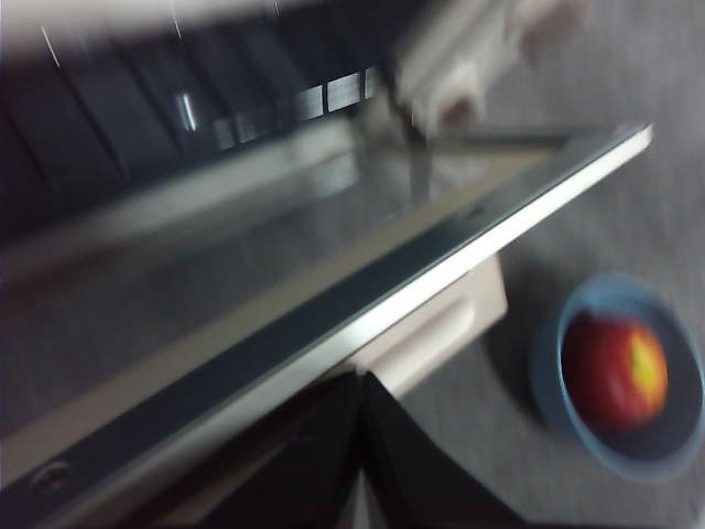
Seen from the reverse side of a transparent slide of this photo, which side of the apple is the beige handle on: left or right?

right

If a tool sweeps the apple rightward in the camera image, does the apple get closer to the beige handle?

no

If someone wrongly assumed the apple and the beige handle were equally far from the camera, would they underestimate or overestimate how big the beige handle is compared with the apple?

overestimate

